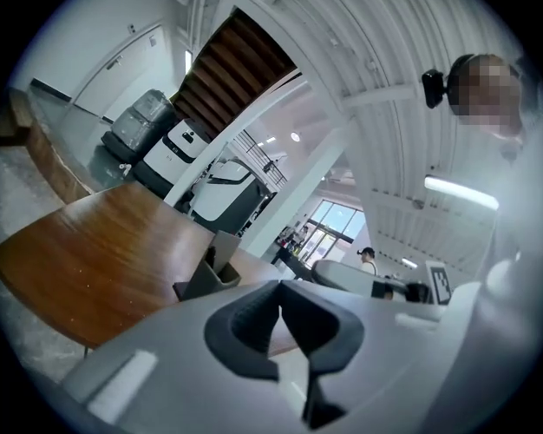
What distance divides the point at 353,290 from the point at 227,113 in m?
2.790

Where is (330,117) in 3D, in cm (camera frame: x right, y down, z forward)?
(80.0, -135.6, 142.8)

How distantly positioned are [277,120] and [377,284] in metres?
6.927

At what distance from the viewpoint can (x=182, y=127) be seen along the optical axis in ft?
4.193

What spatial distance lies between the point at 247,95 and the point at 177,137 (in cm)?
125.2

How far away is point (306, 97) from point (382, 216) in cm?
494.9

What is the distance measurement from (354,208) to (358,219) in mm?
665

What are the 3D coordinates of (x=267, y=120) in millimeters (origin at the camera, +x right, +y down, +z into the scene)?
(-206, -4483, 5245)

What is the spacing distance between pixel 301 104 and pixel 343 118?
4393mm

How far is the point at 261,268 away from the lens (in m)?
0.717

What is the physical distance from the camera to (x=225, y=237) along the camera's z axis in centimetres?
23.3

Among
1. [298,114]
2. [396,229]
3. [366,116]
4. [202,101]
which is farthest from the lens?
[298,114]

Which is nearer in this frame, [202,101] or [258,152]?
[202,101]

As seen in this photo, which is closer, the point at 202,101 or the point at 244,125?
the point at 244,125

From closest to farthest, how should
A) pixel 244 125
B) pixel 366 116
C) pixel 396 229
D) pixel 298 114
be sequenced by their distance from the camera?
pixel 244 125, pixel 366 116, pixel 396 229, pixel 298 114

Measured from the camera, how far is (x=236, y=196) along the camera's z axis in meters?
1.449

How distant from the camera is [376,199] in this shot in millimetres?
2268

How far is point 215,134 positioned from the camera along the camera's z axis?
227.5cm

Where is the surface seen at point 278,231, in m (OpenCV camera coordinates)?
(0.075, 0.146, 1.322)

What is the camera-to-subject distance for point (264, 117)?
5.154m

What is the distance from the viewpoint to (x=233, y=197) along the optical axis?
56.64 inches

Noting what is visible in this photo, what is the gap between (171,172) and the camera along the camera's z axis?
136.5cm
